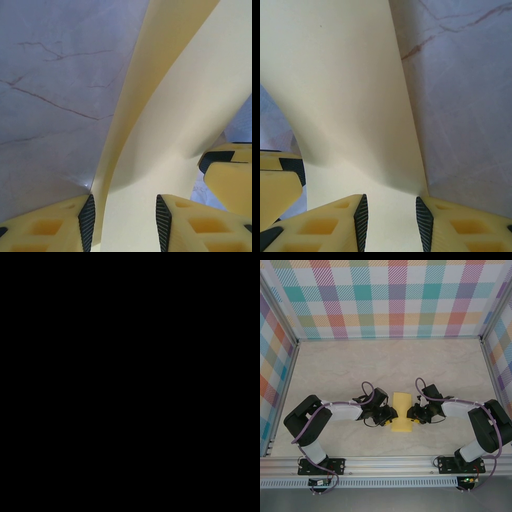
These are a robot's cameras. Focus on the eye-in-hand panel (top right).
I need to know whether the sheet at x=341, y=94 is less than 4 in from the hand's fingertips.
Yes.

